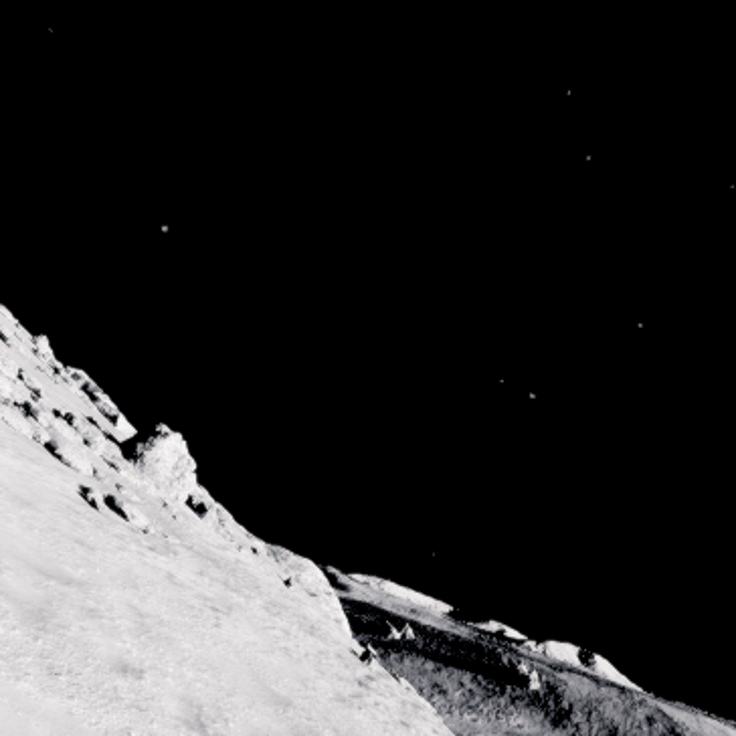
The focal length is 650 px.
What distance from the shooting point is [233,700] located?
8.92m

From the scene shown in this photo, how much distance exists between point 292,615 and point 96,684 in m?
15.0

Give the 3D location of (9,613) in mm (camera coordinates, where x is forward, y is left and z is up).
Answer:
(6660, 3765, -2630)

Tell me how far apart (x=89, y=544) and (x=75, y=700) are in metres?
5.72

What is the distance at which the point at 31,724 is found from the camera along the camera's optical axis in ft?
16.7

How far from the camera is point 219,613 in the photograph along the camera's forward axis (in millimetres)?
13386

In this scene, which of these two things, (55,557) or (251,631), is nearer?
(55,557)

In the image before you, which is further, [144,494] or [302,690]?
[144,494]

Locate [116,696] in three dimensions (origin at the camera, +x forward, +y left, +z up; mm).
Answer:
(6560, 2663, -3522)

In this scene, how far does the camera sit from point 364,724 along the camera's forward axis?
12731 millimetres

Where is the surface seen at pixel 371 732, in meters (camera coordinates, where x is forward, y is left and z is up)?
(12.39, -0.07, -7.53)

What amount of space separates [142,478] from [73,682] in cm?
1663

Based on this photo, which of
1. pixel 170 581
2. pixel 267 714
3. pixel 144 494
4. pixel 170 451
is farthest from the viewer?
pixel 170 451

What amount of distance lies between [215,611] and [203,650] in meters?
3.24

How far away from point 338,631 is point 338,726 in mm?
16666

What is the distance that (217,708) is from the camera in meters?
8.21

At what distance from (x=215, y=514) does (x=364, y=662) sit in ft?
33.0

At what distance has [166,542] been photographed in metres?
16.6

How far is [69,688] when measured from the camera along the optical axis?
6.05 metres

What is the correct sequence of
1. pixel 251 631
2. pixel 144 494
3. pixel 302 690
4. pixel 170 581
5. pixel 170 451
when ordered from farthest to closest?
pixel 170 451
pixel 144 494
pixel 251 631
pixel 170 581
pixel 302 690

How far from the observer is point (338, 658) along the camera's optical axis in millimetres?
18552

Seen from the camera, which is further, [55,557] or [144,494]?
[144,494]

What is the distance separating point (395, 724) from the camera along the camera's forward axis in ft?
48.3
